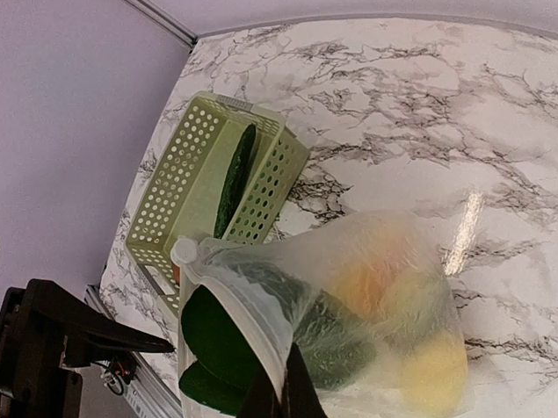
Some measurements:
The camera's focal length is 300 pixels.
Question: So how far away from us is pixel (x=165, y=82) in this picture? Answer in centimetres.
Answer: 72.9 cm

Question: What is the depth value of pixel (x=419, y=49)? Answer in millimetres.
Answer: 347 mm

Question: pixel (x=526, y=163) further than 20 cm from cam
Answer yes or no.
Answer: Yes

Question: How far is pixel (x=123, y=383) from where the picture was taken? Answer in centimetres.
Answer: 52.1 cm

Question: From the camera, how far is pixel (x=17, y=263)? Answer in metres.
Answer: 0.529 m

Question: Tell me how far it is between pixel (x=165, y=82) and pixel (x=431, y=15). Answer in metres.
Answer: 0.658 m

